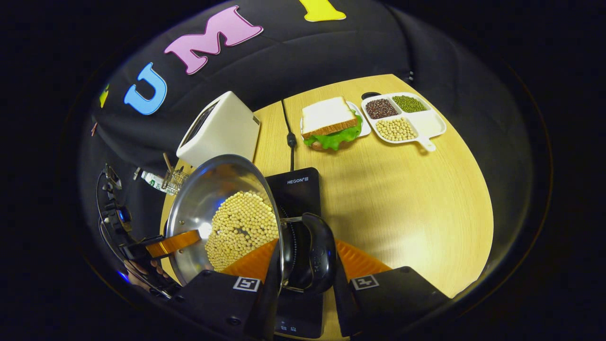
1. What depth would a depth sensor at the camera report for the black induction cooktop located at 299,189, in cm? Reply in plain English.
20.6cm or so.
2. For the log: distance between the sandwich located at 331,123 and the steel pot located at 199,199, in cm? Reply in plain English.
That's roughly 29.3cm.
3. Give me the depth of the divided bean tray located at 402,118. In cm, please. Reply in plain English.
Estimated at 21.9cm.
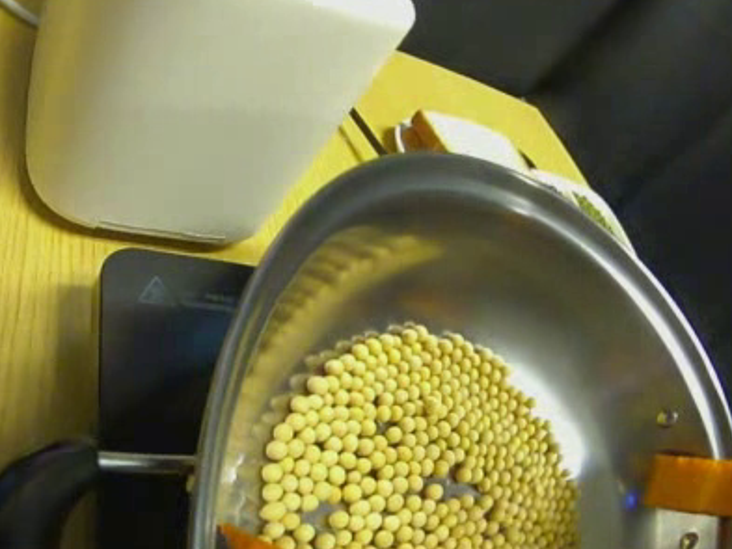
4. What depth would a depth sensor at the camera report for the steel pot located at 589,334, in cm? Reply in plain English.
28.1cm or so.
5. For the log: distance between pixel 28,512 and the steel pot located at 589,334, in cm? Reply in plain English.
That's roughly 26.0cm.
6. Give me the depth of the black induction cooktop located at 157,324. In cm, please. Reply in plain English.
Estimated at 20.3cm.
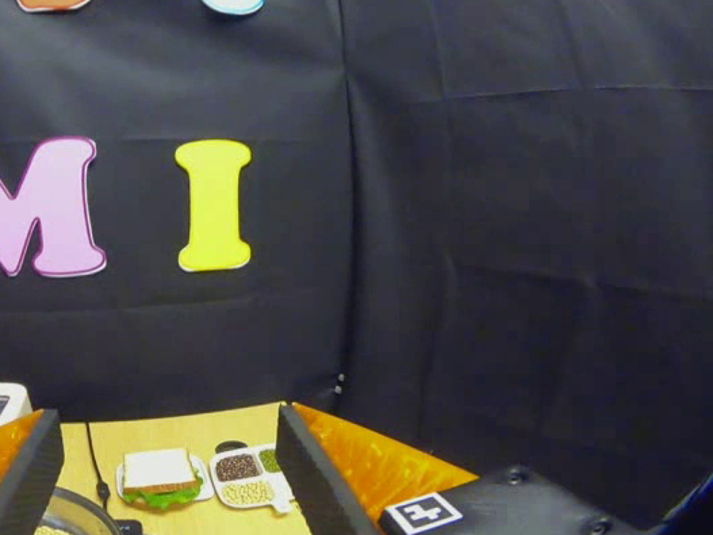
7. What depth would a depth sensor at the camera report for the sandwich located at 161,476, in cm? Reply in plain English.
50.3cm or so.
8. For the log: distance between the sandwich located at 161,476 and pixel 471,53, in cm? Reply in plain English.
That's roughly 100.2cm.
9. Give me the depth of pixel 512,161. In cm, please. Reply in plain English.
Estimated at 78.5cm.
